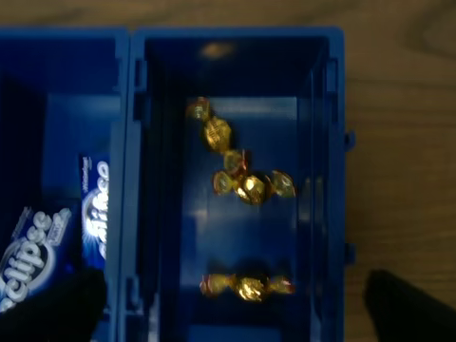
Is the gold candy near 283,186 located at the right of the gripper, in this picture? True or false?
True

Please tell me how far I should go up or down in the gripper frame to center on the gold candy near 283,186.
Down: 3.5 cm.

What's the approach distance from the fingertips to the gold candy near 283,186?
11.2 cm.

